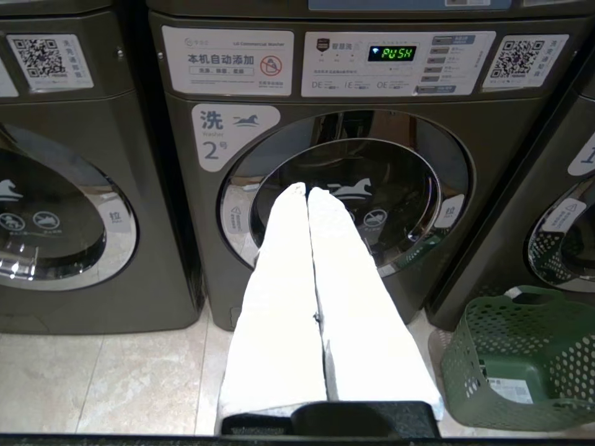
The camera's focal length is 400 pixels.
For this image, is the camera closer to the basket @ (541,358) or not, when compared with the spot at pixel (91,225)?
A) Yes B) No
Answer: B
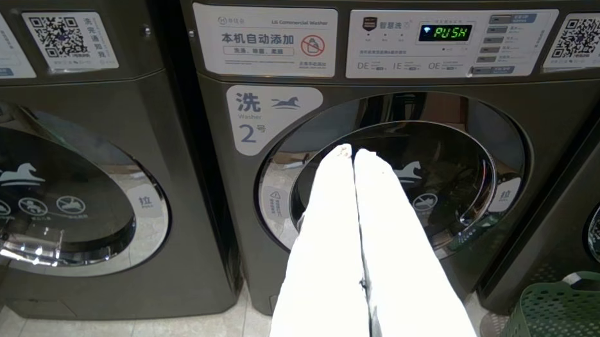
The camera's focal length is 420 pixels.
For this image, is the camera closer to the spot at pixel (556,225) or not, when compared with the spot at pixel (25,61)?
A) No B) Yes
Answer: A
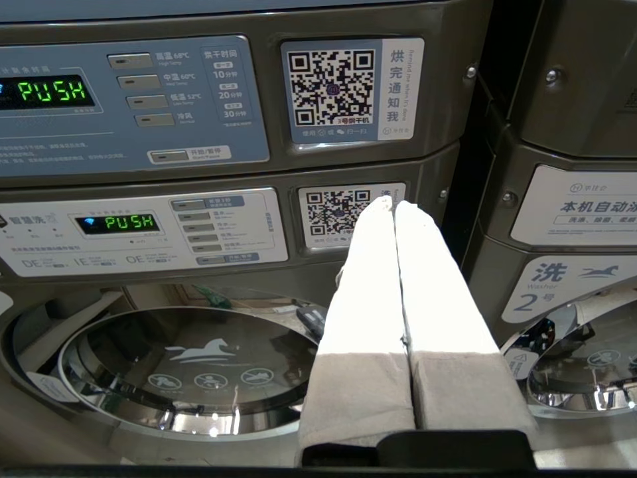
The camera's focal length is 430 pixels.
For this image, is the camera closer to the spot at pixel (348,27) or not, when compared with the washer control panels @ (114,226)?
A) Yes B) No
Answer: A
